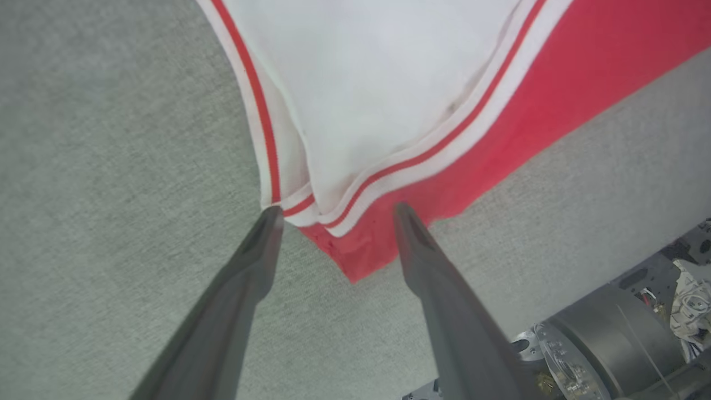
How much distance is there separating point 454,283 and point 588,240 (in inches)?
5.36

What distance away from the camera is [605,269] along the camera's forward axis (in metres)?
0.169

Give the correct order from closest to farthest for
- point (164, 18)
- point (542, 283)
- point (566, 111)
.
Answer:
point (164, 18) < point (566, 111) < point (542, 283)

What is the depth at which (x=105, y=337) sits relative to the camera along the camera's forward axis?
0.434ft

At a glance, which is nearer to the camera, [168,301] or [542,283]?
[168,301]

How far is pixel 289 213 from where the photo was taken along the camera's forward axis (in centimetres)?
11.8

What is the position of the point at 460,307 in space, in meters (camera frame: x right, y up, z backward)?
(0.025, -0.025, -0.065)

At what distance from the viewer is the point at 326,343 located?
0.494 ft

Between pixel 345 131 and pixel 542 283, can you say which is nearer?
pixel 345 131

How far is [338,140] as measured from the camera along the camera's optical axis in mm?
112

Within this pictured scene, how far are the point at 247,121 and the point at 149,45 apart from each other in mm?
45

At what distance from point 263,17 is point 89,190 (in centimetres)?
10.2

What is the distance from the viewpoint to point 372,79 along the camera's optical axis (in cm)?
10.6

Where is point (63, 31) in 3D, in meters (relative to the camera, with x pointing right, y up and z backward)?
(-0.111, 0.064, -0.095)

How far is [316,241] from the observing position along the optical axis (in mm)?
125

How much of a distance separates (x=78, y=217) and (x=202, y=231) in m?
0.053

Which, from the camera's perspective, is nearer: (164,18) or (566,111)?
(164,18)

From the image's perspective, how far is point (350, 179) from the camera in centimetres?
11.6

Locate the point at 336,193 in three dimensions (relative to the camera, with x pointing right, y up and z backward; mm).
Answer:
(-8, 3, -115)

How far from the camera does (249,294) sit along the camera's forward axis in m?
0.074

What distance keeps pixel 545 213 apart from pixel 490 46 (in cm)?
8.8

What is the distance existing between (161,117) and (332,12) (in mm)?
78

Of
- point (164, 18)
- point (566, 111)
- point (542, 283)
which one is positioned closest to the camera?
point (164, 18)
